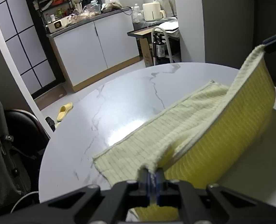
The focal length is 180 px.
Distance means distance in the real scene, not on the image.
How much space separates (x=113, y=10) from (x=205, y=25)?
1241mm

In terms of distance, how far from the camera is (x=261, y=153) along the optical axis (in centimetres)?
23.0

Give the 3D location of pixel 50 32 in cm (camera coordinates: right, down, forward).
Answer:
(-97.6, -90.4, 167.1)

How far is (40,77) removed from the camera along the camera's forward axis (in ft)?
7.21

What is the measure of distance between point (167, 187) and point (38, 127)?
2.040 feet

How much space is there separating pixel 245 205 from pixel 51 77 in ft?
8.62

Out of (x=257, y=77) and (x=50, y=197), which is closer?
(x=257, y=77)

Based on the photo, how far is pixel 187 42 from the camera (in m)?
1.28

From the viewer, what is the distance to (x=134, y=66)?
2281 mm

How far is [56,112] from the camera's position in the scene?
1844mm

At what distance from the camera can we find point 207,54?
1.21 meters

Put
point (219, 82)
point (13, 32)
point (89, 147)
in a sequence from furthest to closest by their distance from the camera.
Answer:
point (13, 32) > point (219, 82) > point (89, 147)

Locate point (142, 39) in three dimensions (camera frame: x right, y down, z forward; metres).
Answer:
(0.036, -0.726, 1.699)

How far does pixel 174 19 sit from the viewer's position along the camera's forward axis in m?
1.88

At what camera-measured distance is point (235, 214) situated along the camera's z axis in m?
0.06

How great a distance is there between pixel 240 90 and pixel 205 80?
0.24 meters

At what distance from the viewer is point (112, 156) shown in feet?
0.97

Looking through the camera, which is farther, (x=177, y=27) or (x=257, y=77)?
(x=177, y=27)

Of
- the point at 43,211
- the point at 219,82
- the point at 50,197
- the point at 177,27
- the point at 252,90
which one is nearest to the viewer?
the point at 43,211

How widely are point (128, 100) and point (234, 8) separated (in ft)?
4.55

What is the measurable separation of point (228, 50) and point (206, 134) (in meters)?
1.47

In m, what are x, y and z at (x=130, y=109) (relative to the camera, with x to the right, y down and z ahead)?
(-0.015, -0.005, 0.389)
